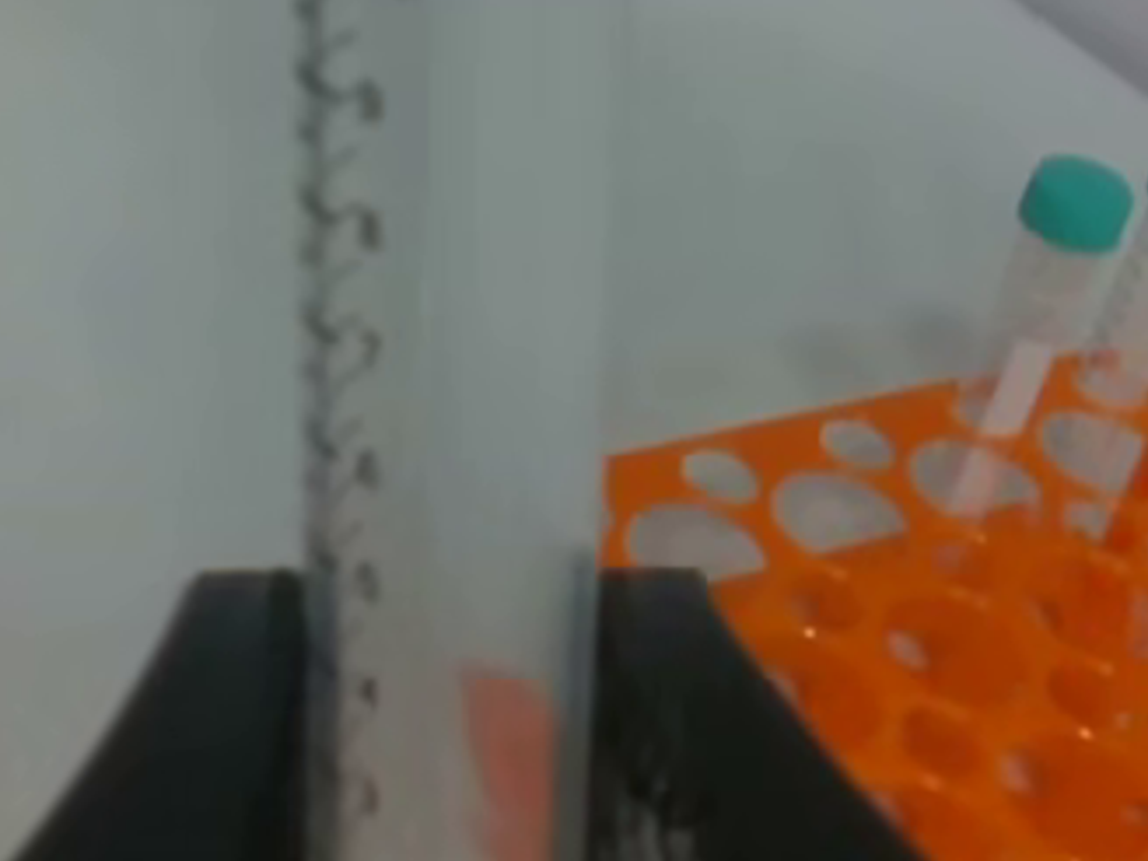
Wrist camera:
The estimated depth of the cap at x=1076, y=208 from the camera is 441 mm.
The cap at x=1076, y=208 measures 21 mm across.
